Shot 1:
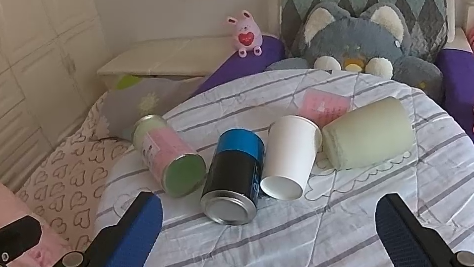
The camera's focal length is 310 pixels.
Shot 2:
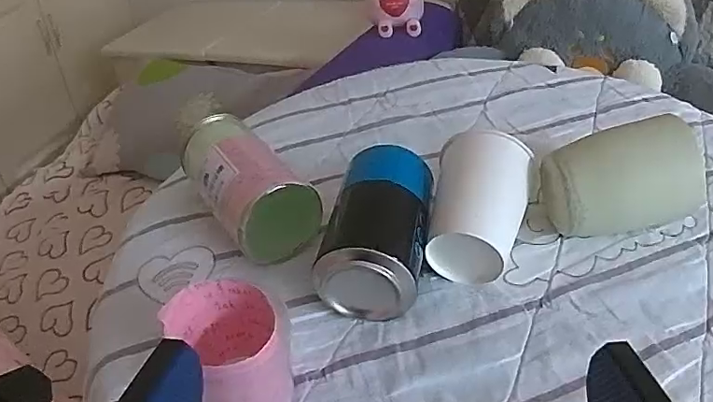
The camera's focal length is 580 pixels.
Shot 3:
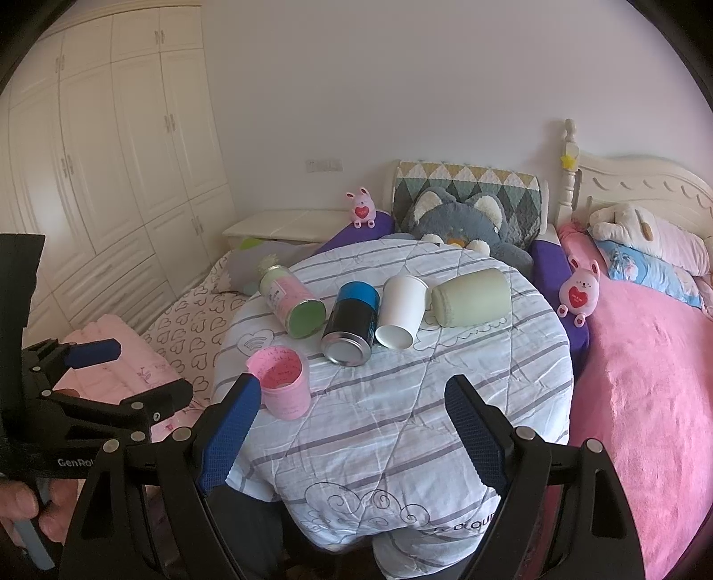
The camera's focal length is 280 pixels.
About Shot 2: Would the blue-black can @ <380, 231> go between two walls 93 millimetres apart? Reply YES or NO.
YES

